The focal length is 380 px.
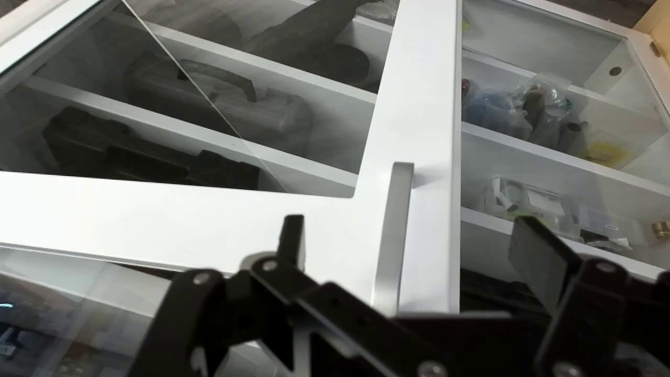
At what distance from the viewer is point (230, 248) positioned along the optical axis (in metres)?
0.234

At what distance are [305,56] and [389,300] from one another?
76.8 cm

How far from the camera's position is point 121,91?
65.5 centimetres

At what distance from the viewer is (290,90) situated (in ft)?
2.314

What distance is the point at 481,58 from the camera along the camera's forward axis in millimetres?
891

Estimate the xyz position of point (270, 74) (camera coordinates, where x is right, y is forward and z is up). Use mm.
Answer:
(-120, 690, 207)

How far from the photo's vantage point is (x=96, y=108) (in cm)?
56.4

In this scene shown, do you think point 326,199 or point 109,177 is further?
point 109,177

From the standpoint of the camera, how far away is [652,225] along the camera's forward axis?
2.592 ft

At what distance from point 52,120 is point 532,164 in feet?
2.646

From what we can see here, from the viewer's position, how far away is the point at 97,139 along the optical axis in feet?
1.785

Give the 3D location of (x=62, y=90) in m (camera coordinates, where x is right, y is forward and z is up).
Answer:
(-0.408, 0.570, 0.147)

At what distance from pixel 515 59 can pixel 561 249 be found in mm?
1205

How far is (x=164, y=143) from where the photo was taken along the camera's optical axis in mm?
573

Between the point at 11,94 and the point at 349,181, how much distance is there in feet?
1.602

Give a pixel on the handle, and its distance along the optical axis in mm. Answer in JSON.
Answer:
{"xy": [395, 236], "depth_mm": 199}

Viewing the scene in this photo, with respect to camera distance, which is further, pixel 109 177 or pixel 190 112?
pixel 190 112

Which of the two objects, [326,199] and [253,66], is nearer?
[326,199]
